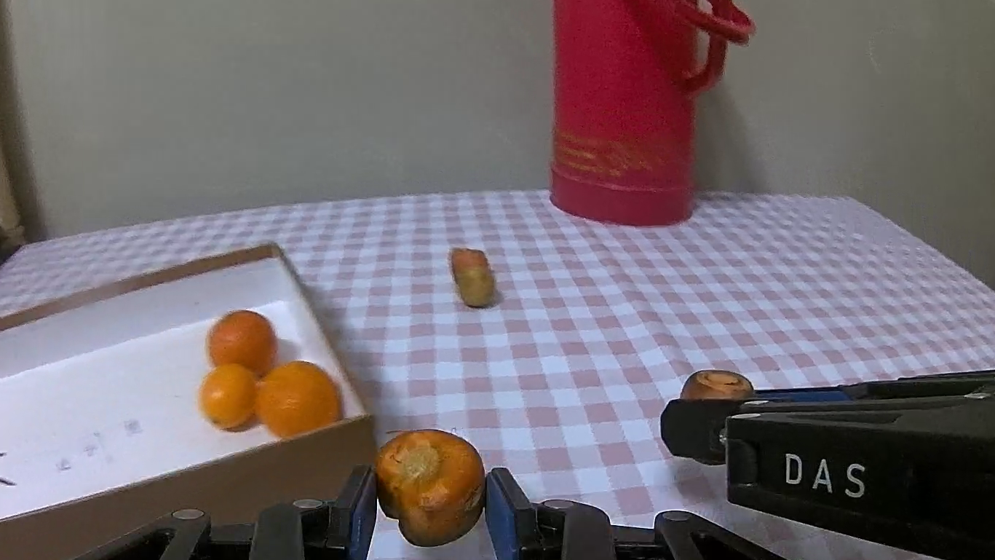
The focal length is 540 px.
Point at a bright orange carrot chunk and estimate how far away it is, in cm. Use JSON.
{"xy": [429, 480], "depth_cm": 14.2}
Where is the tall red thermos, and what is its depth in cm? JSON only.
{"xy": [629, 65], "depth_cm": 41.0}
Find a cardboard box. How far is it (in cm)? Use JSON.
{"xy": [142, 491], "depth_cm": 17.1}
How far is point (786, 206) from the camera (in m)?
0.54
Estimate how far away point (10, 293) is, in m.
0.45
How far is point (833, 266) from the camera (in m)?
0.40
